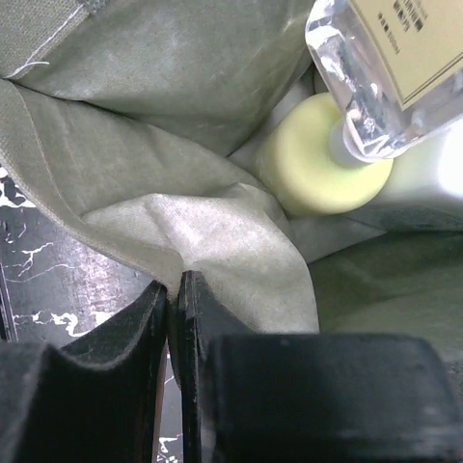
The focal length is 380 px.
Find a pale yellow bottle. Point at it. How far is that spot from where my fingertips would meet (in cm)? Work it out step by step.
Where the fingertips would meet: pixel (176, 277), depth ≈ 14.9 cm
Pale yellow bottle: pixel (305, 163), depth ≈ 22.5 cm
Forward = object depth - fingertip depth = 22.5 - 14.9 = 7.6 cm
Right of the fingertips ≈ 7.2 cm
Down from the fingertips ≈ -5.9 cm
Distance = √(forward² + right² + down²) = √(7.6² + 7.2² + (-5.9)²) = 12.0 cm
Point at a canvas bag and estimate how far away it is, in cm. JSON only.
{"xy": [112, 106], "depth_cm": 18.1}
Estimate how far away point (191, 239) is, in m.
0.15
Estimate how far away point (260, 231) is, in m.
0.16
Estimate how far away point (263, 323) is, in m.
0.14
